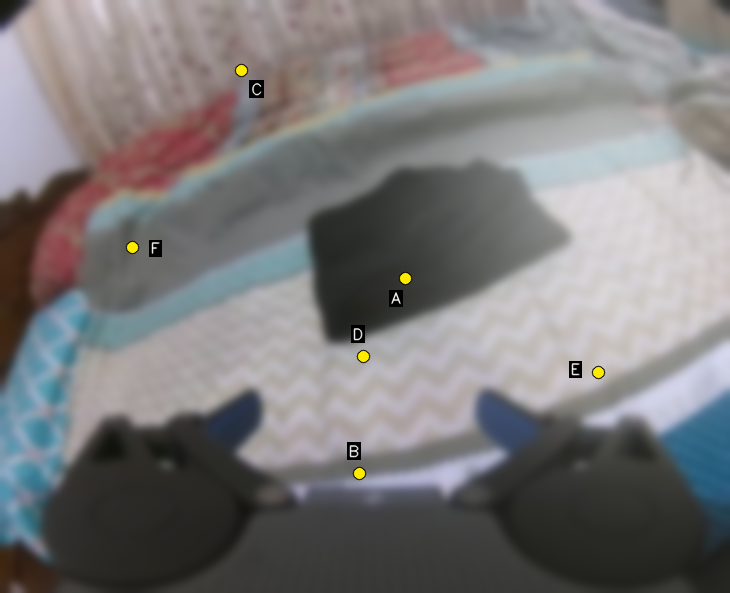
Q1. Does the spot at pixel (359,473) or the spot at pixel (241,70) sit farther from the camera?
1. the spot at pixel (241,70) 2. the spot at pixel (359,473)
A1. 1

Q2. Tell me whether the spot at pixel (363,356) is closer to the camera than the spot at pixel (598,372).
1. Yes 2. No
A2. 2

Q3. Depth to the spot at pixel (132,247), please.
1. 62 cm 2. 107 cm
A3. 1

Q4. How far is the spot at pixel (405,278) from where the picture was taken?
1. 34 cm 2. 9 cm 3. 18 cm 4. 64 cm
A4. 1

